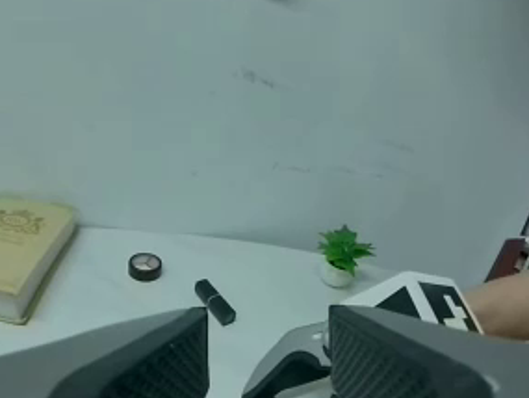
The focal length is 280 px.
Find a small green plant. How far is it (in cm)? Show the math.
Location: (340, 244)
Edges: (321, 233), (359, 260)
Size in the image = sqrt((359 - 321)**2 + (260 - 233)**2) = 47 px
Real size ~ 8.3 cm
Distance = focal length * real size / size in the image = 280 * 8.3 / 47 = 49.4 cm
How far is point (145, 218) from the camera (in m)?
0.49
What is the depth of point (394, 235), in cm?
80.9
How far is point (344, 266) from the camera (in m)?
0.45
